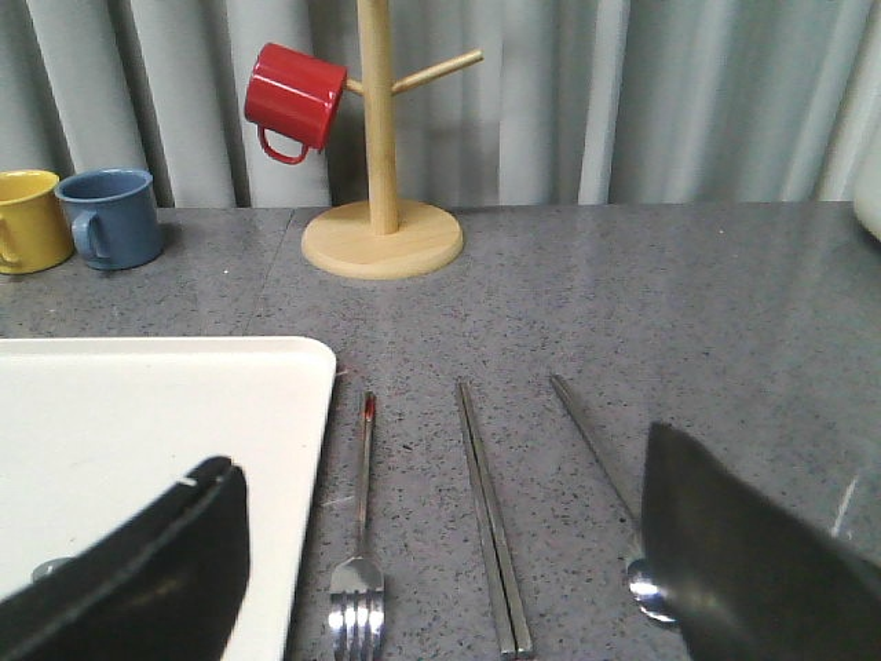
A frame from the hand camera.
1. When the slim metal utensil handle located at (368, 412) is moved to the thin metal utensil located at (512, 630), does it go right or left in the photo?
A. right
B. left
A. right
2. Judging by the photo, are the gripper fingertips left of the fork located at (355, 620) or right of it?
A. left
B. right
B. right
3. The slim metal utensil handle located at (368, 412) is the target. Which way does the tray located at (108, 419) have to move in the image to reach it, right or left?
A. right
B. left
A. right
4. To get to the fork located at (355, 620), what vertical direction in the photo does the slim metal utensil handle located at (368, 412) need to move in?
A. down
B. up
A. down
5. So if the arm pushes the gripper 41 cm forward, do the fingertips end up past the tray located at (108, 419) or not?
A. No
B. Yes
B. Yes
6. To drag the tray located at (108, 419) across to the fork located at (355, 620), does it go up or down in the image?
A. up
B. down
B. down
